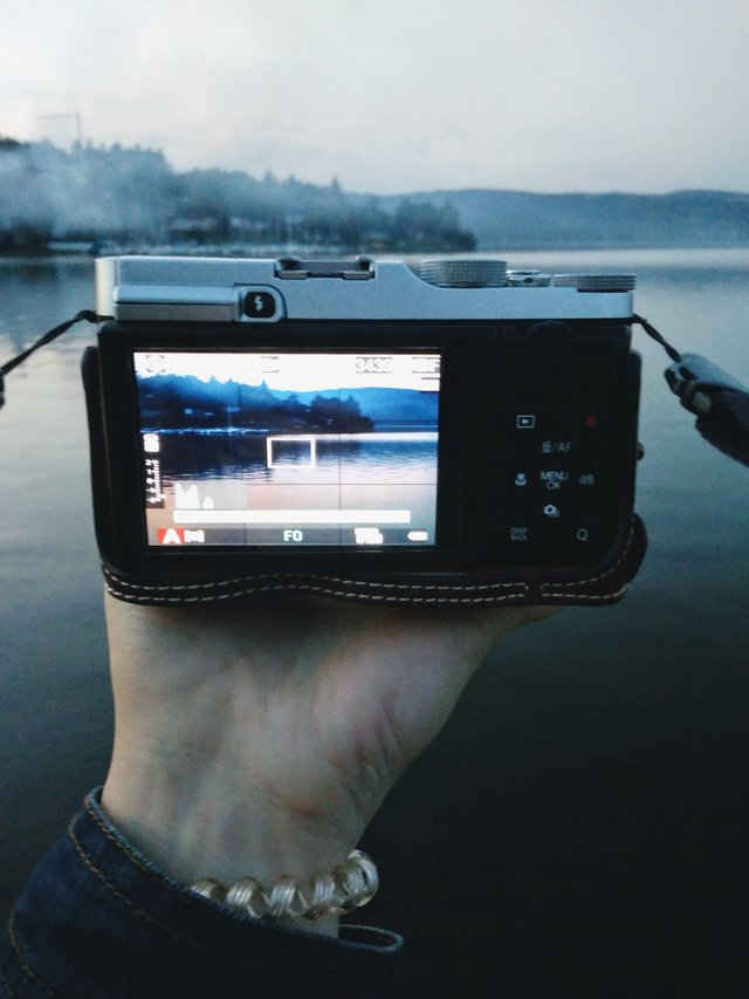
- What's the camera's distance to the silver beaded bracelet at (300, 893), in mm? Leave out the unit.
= 307
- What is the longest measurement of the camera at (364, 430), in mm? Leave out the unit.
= 127
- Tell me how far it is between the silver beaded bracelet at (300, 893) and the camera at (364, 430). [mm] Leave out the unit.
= 104
